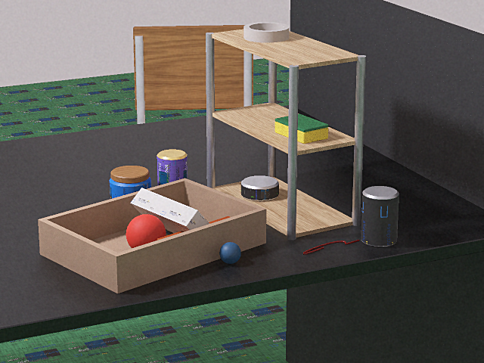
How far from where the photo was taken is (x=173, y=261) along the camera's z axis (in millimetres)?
2458

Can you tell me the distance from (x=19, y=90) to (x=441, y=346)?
4.30 meters

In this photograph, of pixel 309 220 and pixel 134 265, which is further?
pixel 309 220

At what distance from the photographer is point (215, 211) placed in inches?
106.53

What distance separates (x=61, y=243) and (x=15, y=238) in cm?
19.3

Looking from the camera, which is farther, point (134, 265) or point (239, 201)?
point (239, 201)

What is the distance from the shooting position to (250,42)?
2720 millimetres

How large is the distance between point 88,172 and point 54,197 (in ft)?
0.61

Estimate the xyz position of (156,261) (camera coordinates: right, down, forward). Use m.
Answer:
(-0.163, 0.152, 2.427)

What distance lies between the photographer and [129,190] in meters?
2.72

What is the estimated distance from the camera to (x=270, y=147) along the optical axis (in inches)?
116.98

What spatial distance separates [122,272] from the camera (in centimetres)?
237.7

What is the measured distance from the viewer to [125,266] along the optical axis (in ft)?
7.80

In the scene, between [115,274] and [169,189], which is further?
[169,189]

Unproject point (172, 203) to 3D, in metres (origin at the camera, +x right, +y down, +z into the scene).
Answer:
(-0.139, 0.043, 2.563)

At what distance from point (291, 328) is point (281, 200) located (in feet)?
3.50

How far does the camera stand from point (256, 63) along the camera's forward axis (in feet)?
24.55
